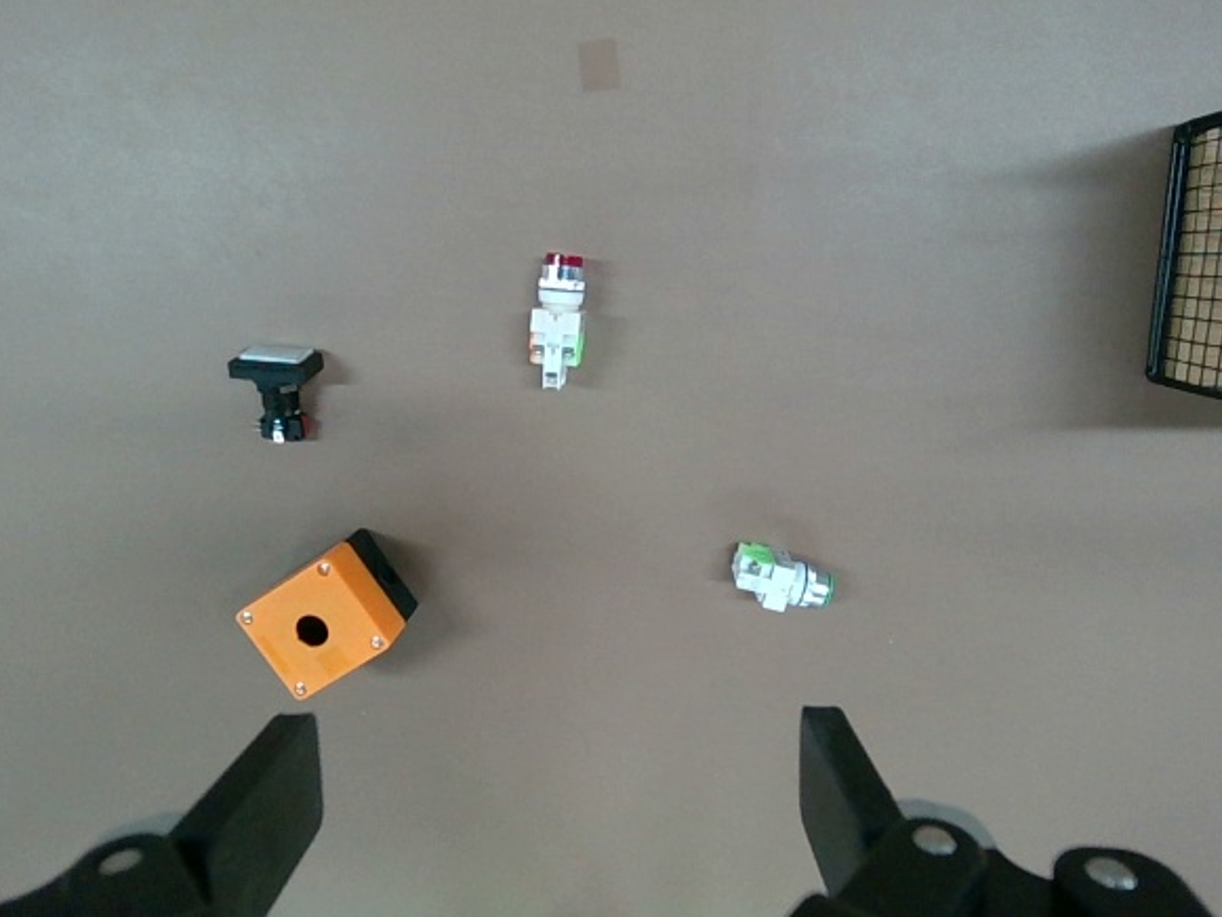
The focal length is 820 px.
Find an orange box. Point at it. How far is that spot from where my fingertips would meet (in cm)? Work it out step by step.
Where the fingertips would meet: pixel (565, 729), depth: about 16.4 cm
Orange box: pixel (341, 610), depth: about 51.6 cm
Ahead = object depth - fingertip depth = 51.6 - 16.4 = 35.2 cm
Right of the fingertips: about -16.4 cm
Down from the fingertips: about 5.8 cm
Total distance = sqrt(ahead^2 + right^2 + down^2) = sqrt(35.2^2 + (-16.4)^2 + 5.8^2) = 39.3 cm
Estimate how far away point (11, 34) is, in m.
0.52
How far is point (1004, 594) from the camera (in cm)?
55.3
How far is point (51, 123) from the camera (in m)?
0.53
